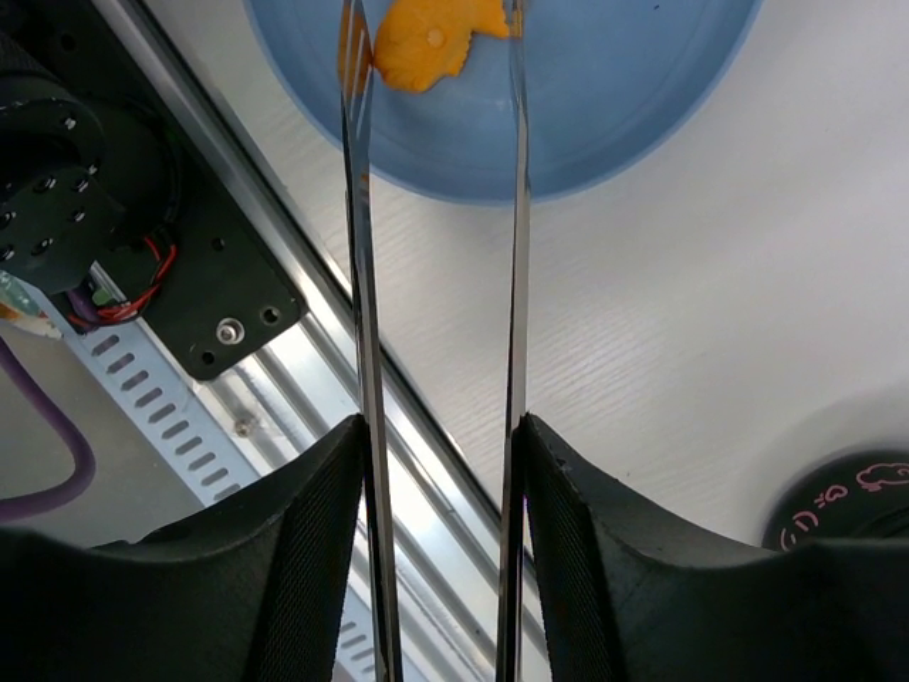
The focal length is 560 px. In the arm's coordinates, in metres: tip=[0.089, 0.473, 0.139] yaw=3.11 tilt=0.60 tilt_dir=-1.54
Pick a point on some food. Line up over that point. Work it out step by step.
Food: at (423, 34)
Spot straight below the gripper: (454, 318)
Gap right in the picture ~ -0.013 m
Gap up in the picture ~ 0.120 m
Picture right, in the arm's axes = (cos(yaw), sin(yaw)) = (cos(3.11), sin(3.11)) = (-1.000, 0.032)
Picture up, in the arm's axes = (-sin(yaw), cos(yaw)) = (-0.032, -1.000)
Move = gap right * picture right + gap up * picture up = -0.013 * (-1.000, 0.032) + 0.120 * (-0.032, -1.000) = (0.009, -0.120) m
Goal = tip + move = (0.089, 0.473) + (0.009, -0.120) = (0.098, 0.353) m
Distance to move = sqrt(0.009**2 + (-0.120)**2) = 0.120 m
Already lined up (within 0.02 m)? 0.120 >= 0.02, so no
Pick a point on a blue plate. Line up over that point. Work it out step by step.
Blue plate: at (619, 70)
Spot straight below the gripper: (454, 318)
Gap right in the picture ~ 0.067 m
Gap up in the picture ~ 0.109 m
Picture right, in the arm's axes = (cos(yaw), sin(yaw)) = (cos(3.11), sin(3.11)) = (-1.000, 0.032)
Picture up, in the arm's axes = (-sin(yaw), cos(yaw)) = (-0.032, -1.000)
Move = gap right * picture right + gap up * picture up = 0.067 * (-1.000, 0.032) + 0.109 * (-0.032, -1.000) = (-0.070, -0.107) m
Goal = tip + move = (0.089, 0.473) + (-0.070, -0.107) = (0.019, 0.366) m
Distance to move = sqrt((-0.070)**2 + (-0.107)**2) = 0.128 m
Already lined up (within 0.02 m)? 0.128 >= 0.02, so no
